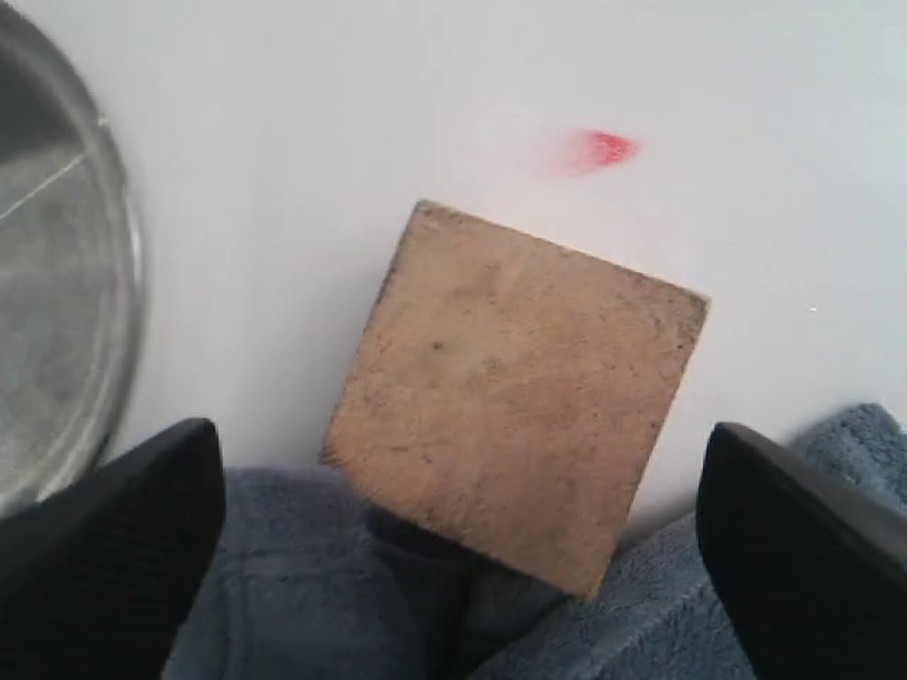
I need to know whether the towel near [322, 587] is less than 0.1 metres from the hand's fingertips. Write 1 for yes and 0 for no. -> 1
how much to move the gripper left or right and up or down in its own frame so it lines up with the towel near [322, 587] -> left 0.032 metres, down 0.047 metres
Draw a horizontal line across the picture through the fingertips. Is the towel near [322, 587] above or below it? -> below
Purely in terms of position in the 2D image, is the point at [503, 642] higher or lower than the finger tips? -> lower
